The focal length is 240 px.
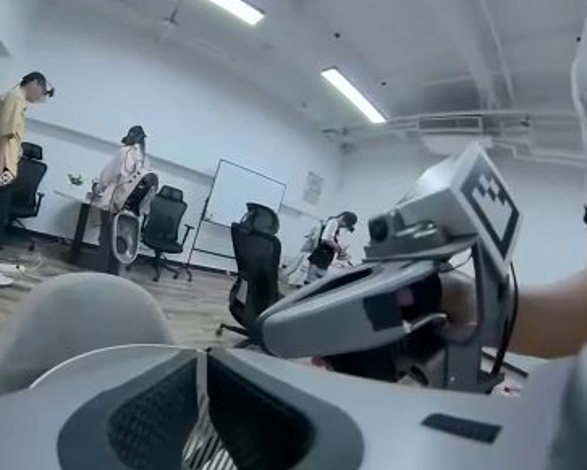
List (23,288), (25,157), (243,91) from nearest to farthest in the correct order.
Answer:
(23,288) < (25,157) < (243,91)

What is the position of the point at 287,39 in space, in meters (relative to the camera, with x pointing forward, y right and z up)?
(2.464, 0.087, 2.245)

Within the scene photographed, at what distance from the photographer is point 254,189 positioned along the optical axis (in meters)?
3.29

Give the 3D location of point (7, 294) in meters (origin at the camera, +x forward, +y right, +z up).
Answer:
(0.825, -1.765, -0.419)

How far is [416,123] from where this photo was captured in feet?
10.49

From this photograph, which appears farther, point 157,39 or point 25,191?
point 157,39

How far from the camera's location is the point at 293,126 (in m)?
3.81

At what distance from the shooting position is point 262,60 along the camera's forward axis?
9.267 feet

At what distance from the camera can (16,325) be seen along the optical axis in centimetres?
17.8

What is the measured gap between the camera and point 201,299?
2.27m

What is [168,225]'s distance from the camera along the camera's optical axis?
8.576 ft

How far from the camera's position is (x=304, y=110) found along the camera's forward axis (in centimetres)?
378.6

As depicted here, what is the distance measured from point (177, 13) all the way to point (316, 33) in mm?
1560

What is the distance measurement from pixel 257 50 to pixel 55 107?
8.254 feet

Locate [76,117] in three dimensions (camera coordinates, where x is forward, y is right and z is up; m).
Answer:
(1.787, -2.239, 1.359)

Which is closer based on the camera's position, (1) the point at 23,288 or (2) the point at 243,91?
(1) the point at 23,288

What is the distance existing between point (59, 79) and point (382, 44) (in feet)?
11.75

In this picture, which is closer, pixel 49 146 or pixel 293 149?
pixel 49 146

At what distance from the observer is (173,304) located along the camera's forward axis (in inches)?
74.85

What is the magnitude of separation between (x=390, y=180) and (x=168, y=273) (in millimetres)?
3650

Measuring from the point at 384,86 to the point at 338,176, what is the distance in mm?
1908

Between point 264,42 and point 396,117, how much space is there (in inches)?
79.34

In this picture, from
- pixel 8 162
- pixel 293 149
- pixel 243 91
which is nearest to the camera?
pixel 8 162
